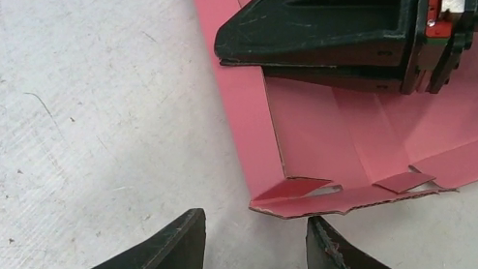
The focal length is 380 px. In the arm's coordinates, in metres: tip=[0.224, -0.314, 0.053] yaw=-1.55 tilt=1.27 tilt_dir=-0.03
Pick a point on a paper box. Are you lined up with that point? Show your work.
Paper box: pixel (323, 149)
Where the gripper would land if lowered vertically: (245, 241)
Gap right in the picture ~ 0.034 m
Gap up in the picture ~ 0.042 m
Picture right, in the arm's axes = (cos(yaw), sin(yaw)) = (cos(-1.55), sin(-1.55)) = (0.021, -1.000)
Picture up, in the arm's axes = (-sin(yaw), cos(yaw)) = (1.000, 0.021)
Move = gap right * picture right + gap up * picture up = 0.034 * (0.021, -1.000) + 0.042 * (1.000, 0.021) = (0.043, -0.033) m
Target = tip + move = (0.224, -0.314) + (0.043, -0.033) = (0.267, -0.347) m
Length of the move = sqrt(0.043**2 + (-0.033)**2) = 0.054 m
Lined up (within 0.02 m)? 0.054 >= 0.02, so no
